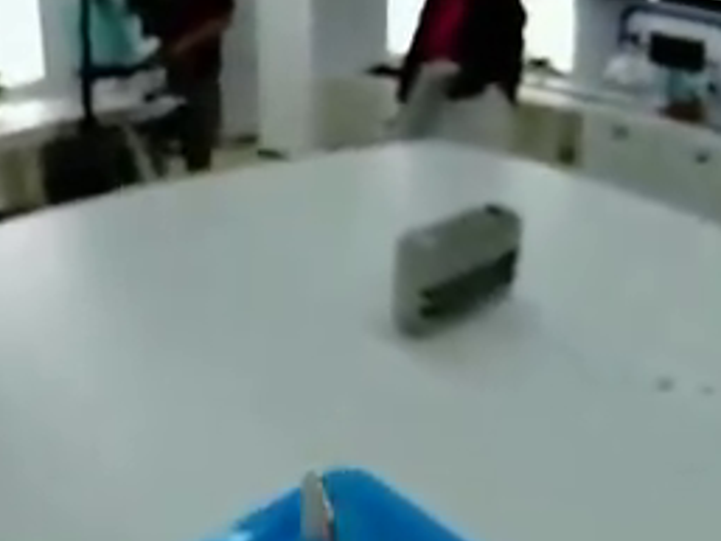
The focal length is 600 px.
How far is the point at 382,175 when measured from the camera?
838 millimetres

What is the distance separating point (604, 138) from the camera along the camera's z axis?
2467mm

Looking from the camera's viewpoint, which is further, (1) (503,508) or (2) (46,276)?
(2) (46,276)

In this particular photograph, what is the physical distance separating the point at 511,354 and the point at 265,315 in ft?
0.566

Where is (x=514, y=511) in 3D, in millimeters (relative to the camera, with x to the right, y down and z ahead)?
(72, 106, 246)

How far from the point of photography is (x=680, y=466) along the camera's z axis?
10.95 inches

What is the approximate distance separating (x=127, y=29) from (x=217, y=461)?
165.1cm

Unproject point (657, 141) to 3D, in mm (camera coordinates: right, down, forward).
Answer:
(1251, -597, 2274)

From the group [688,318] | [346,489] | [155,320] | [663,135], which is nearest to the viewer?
[346,489]

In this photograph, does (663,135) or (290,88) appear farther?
(290,88)

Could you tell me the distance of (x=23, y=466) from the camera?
0.254 metres

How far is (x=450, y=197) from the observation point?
29.13 inches

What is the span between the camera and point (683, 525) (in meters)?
0.237

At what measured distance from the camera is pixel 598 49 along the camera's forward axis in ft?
18.291

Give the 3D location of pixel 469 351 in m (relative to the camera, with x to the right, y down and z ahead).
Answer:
(0.071, 0.051, 0.381)

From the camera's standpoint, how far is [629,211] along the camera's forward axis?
0.762m

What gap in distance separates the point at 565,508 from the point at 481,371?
0.122 meters

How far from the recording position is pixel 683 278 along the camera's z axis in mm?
541

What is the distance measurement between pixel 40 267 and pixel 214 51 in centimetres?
215.3

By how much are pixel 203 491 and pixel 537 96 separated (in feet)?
10.277

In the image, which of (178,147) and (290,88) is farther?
(290,88)

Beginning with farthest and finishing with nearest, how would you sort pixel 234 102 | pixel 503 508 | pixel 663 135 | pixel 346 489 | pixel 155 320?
pixel 234 102 > pixel 663 135 > pixel 155 320 > pixel 503 508 > pixel 346 489

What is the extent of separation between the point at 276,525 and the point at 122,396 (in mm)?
183
